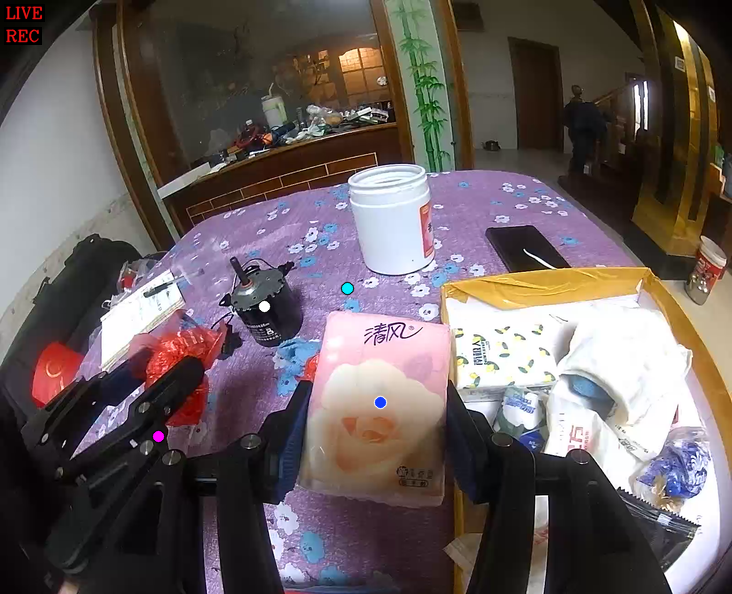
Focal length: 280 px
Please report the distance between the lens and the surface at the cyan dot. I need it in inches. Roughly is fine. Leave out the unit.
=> 12
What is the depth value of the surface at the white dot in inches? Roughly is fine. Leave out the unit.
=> 9
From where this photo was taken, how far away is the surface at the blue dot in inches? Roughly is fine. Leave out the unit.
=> 4
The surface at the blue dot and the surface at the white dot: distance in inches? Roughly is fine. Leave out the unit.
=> 7
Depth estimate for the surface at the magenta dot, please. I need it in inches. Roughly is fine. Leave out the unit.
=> 3
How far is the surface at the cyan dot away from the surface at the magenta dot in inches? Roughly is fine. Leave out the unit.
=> 10
